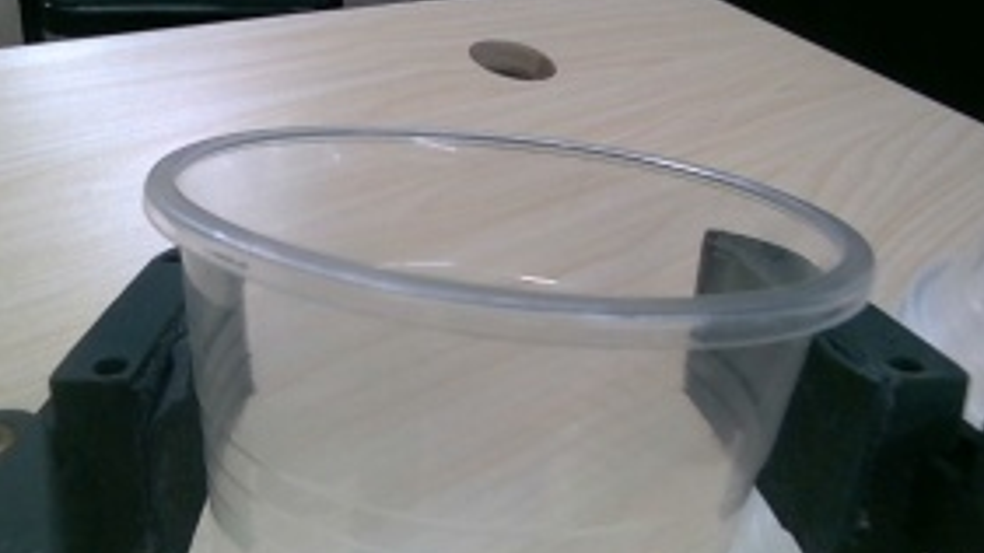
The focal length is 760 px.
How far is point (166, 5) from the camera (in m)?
0.982
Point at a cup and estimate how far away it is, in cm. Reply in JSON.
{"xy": [495, 383], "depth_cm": 5.9}
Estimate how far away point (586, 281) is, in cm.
13.1
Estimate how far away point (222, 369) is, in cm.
7.0
